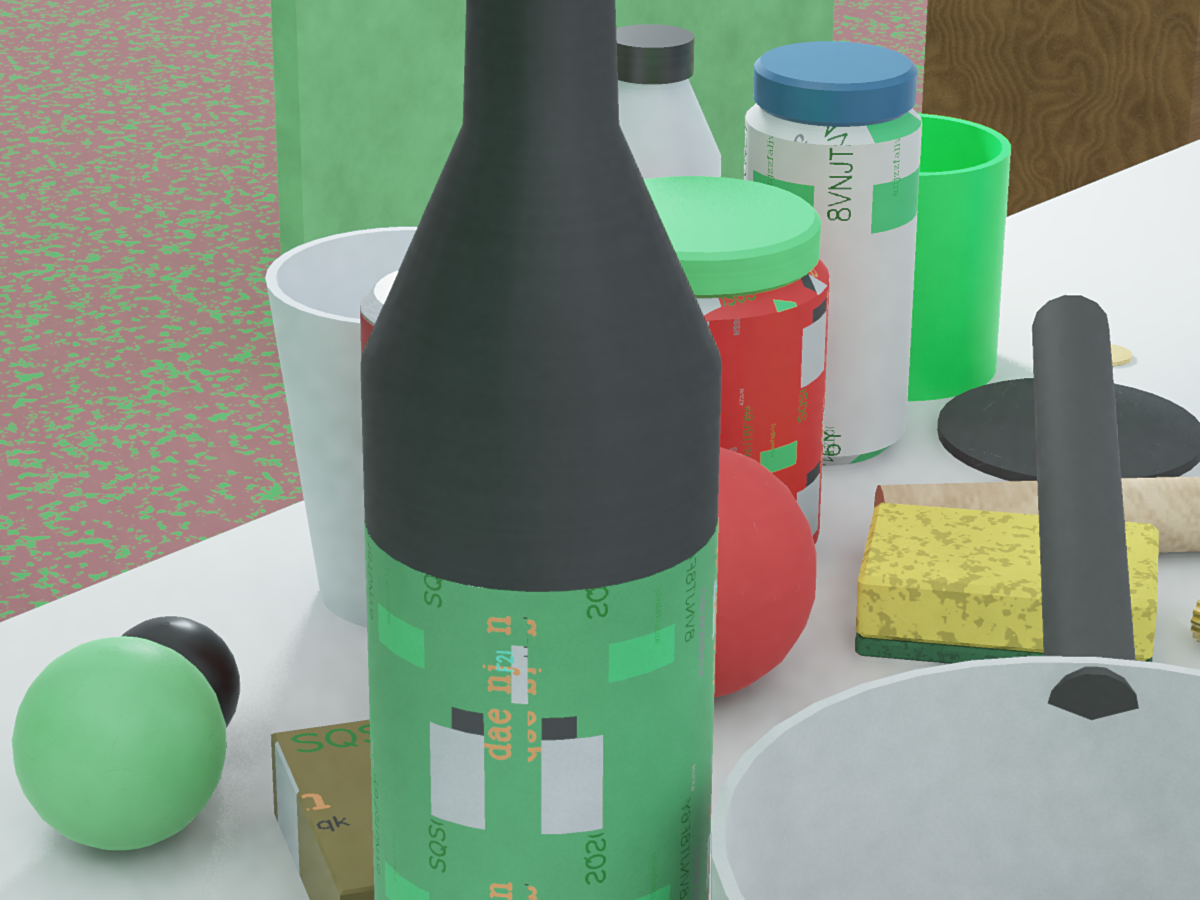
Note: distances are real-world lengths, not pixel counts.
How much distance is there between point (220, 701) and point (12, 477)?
74.08 inches

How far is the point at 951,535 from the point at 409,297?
35.4 cm

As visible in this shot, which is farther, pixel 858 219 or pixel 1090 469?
pixel 858 219

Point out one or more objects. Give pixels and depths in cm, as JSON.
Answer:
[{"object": "ball", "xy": [119, 743], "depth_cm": 76.1}]

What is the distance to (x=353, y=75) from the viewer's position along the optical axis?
110.13 inches

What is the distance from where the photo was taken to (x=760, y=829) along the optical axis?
65.9 cm

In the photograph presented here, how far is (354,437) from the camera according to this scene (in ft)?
2.888

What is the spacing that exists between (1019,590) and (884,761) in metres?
0.205

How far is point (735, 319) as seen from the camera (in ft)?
2.946

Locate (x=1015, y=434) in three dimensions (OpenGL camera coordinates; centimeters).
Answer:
(14.8, 0.6, -104.8)

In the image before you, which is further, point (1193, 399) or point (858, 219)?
point (1193, 399)

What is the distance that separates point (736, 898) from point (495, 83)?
0.560 ft

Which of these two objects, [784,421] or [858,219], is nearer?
[784,421]

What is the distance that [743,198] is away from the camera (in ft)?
3.086

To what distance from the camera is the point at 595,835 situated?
0.625 metres

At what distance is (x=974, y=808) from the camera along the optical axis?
70.4 cm

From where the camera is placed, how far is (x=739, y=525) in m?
0.837

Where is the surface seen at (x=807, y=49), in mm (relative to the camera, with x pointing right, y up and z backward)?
(71, 138, -1012)
